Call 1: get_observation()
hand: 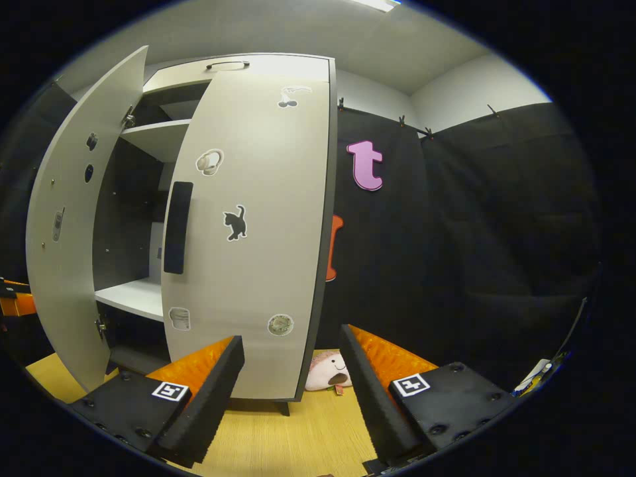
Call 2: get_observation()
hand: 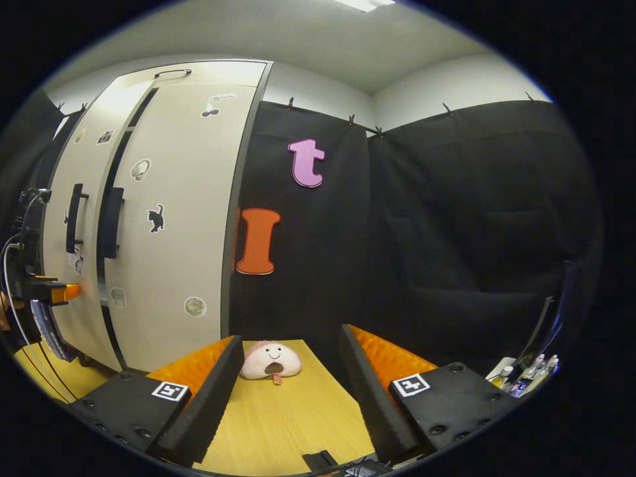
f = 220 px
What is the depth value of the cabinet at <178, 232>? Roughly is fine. 320mm.
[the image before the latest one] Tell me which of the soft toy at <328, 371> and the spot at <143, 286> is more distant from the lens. The soft toy at <328, 371>.
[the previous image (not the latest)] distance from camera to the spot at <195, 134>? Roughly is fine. 279mm.
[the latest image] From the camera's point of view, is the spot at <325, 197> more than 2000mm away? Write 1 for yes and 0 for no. 0
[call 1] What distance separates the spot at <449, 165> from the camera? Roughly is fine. 938mm.
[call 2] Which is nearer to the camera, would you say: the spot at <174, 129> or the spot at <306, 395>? The spot at <174, 129>.
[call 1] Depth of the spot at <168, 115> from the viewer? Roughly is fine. 457mm.
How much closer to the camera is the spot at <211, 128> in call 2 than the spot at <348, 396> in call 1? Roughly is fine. 173mm.
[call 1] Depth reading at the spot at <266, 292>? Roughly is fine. 315mm.
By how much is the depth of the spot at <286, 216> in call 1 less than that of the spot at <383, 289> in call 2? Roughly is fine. 697mm.
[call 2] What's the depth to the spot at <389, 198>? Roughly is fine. 1076mm.
